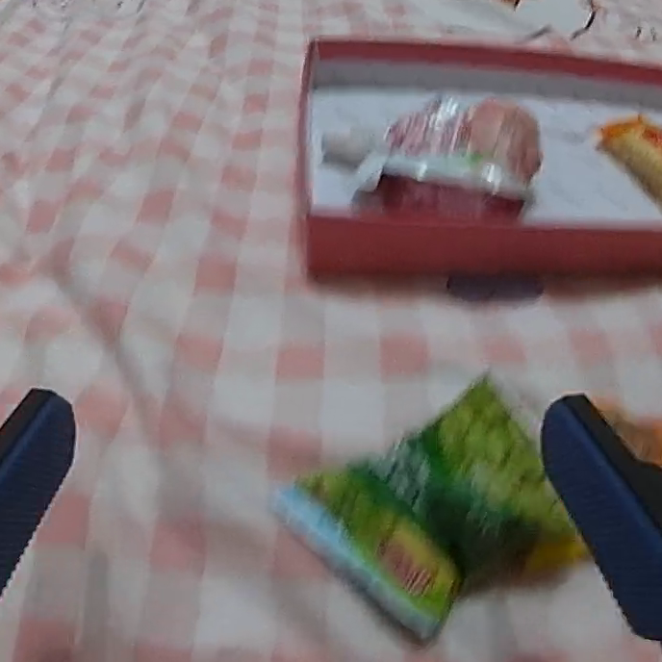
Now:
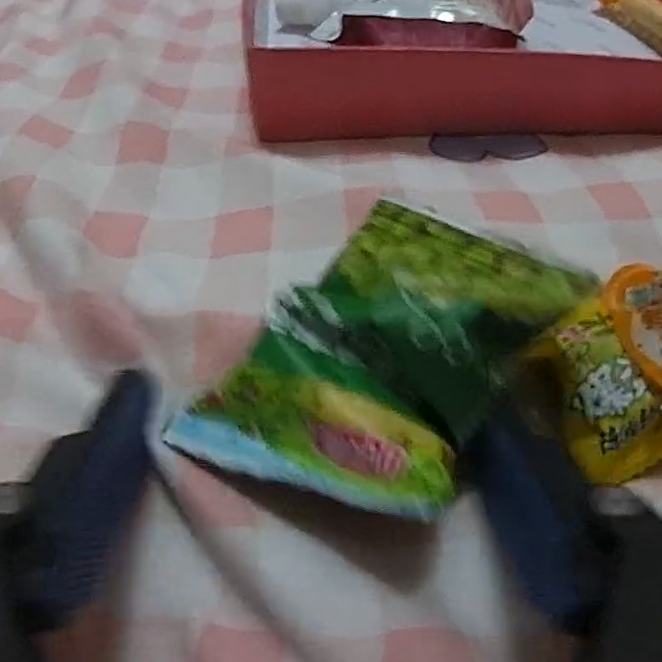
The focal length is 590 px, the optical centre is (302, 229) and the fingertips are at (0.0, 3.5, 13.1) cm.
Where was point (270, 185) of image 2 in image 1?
[322, 325]
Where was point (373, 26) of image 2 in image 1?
[408, 183]
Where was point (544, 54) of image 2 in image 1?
[546, 226]
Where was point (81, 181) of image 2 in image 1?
[167, 307]
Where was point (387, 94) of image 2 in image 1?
[418, 251]
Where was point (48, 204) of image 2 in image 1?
[141, 326]
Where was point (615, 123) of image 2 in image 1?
[601, 271]
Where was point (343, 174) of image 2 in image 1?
[379, 319]
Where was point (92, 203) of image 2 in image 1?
[177, 326]
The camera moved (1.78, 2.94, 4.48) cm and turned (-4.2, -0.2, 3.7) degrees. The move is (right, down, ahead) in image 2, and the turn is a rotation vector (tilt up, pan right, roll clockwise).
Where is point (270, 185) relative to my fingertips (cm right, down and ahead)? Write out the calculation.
Same point in image 1: (322, 325)
Lens distortion: small
With the camera's turn undone = (322, 325) rotated by (4.2, 0.2, -3.7) degrees = (329, 280)
Parallax in y = 280 − 185 = 95 px
Pixels from centre = 280 − 229 = 51 px
Depth = (focal length × move down − pixels from centre × move ahead) / parallax = (590 × 2.94 − 51 × 4.48) / 95 = (1734.6 − 228.48) / 95 = 1506.12 / 95 = 15.9 cm
Right of the camera = (x − centre x) × depth / focal length = (270 − 302) × 15.9 / 590 = -0.9 cm
Down from the camera = (y − centre y) × depth / focal length = (185 − 229) × 15.9 / 590 = -1.2 cm
Offset = (right, down, depth) − fingertips = (-0.9, -1.2, 15.9) − (0.0, 3.5, 13.1) = (-0.9, -4.7, 2.8) cm
Would closing now pinch that exact spot? no
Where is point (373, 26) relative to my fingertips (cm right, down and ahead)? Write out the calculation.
Same point in image 1: (408, 183)
Lens distortion: too large to triangulate
Depth by eye ≈ 19.7 cm
Right of the camera ≈ 2.5 cm
Down from the camera ≈ -7.1 cm
Offset = (right, down, depth) − fingertips = (2.5, -7.1, 19.7) − (0.0, 3.5, 13.1) = (2.5, -10.6, 6.6) cm
Would closing now pinch that exact spot? no
